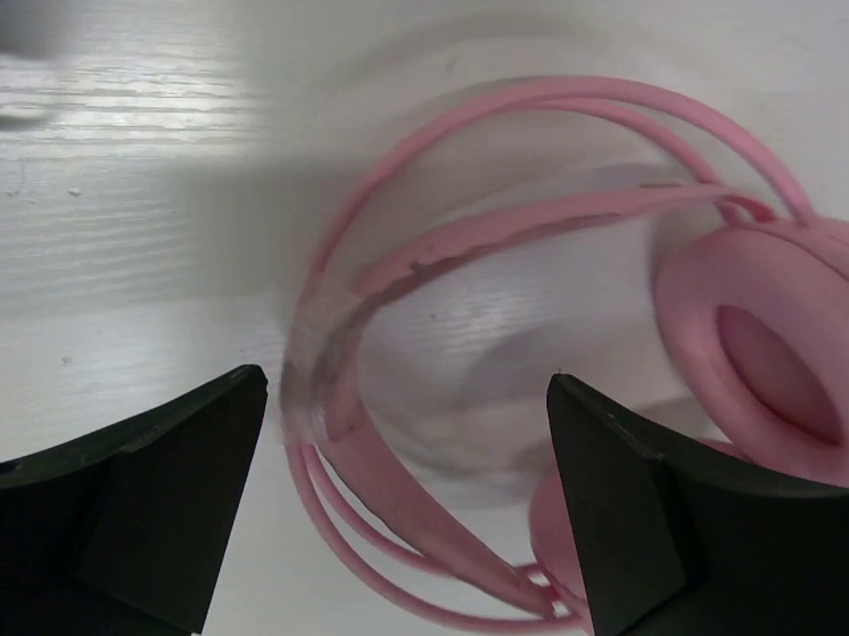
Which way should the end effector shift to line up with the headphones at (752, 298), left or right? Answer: Right, judging by the image.
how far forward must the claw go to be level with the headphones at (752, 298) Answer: 2.7 centimetres more.
